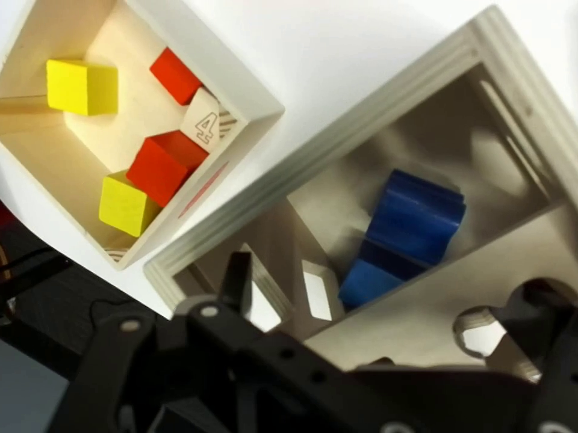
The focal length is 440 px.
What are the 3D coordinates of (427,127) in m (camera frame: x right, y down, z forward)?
(0.076, -0.049, 0.245)

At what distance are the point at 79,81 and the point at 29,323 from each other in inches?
63.90

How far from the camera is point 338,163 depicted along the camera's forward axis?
266mm

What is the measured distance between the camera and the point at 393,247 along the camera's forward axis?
9.28 inches

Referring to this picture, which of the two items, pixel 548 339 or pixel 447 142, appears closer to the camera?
pixel 548 339

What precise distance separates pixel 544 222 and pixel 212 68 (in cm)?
17.4

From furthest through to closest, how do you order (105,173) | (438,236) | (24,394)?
(24,394), (105,173), (438,236)

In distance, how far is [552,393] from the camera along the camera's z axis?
0.257 ft

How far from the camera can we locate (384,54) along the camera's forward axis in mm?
251

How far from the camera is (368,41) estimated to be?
25.1 centimetres

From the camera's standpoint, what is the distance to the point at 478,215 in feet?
0.827

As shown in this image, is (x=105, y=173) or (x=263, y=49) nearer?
(x=263, y=49)

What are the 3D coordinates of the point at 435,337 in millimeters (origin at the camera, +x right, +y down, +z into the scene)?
(53, 44, 159)

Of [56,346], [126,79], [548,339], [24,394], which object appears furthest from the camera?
[56,346]

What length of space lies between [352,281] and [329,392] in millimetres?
167

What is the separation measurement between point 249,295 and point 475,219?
0.166 metres

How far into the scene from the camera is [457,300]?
6.01 inches

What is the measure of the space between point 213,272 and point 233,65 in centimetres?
14.4

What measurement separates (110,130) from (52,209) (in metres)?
0.095

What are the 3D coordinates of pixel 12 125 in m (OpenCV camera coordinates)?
(-0.179, -0.059, 0.284)

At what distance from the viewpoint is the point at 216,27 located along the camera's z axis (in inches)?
10.73

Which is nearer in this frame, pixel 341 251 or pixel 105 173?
pixel 341 251

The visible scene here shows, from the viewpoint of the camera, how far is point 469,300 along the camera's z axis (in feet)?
0.497
